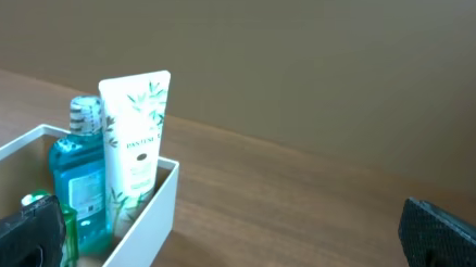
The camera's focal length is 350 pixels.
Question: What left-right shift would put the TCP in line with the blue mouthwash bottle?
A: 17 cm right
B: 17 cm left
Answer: B

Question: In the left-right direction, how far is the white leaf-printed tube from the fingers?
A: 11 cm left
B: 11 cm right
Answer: A

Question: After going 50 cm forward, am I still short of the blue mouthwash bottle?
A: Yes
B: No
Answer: B

